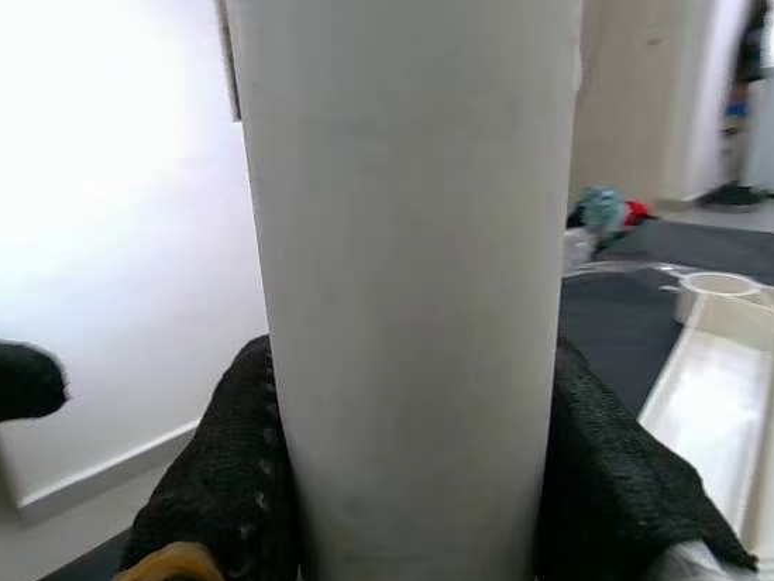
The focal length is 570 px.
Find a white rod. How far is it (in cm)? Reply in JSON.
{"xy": [408, 123], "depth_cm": 5.1}
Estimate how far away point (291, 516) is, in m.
0.067
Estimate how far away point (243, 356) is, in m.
0.085
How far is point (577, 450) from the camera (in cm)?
6.5
